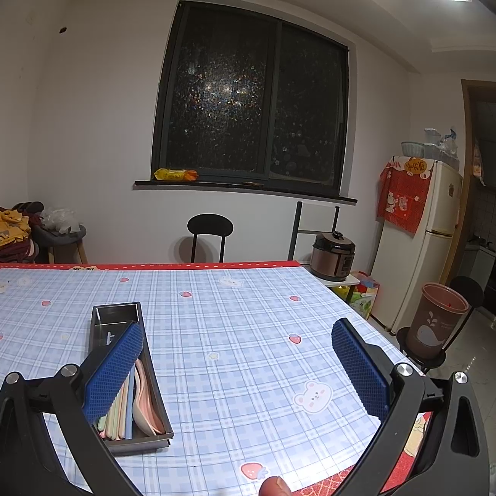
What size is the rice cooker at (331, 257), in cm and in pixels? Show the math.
Actual size ≈ 31.2 cm
Endpoints: (326, 280), (338, 231)
Size in pixels = √((338 − 326)² + (280 − 231)²) = 50 px
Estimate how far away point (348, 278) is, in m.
1.42
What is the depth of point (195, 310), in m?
0.49
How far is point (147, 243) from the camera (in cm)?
136.1
